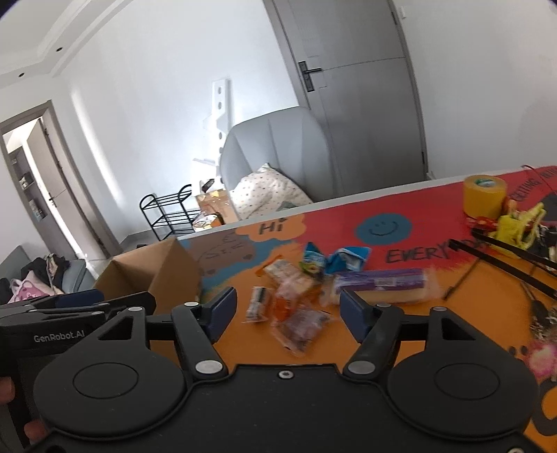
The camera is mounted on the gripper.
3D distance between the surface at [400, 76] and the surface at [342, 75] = 0.43 metres
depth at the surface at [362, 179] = 1.99 metres
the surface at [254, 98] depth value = 1.75 metres
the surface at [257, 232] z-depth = 0.53 metres
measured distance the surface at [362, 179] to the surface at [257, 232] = 1.66 metres
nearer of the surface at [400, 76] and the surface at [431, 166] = the surface at [400, 76]
